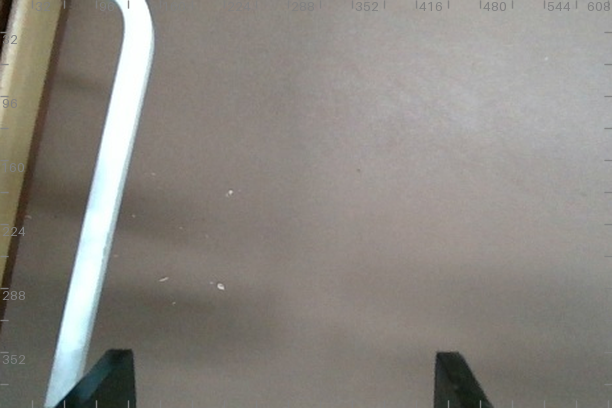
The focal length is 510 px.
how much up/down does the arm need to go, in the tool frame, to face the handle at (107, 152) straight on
Up by 73 mm.
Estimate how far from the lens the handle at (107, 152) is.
About 144 mm.
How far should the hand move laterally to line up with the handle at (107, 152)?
Left by 49 mm.
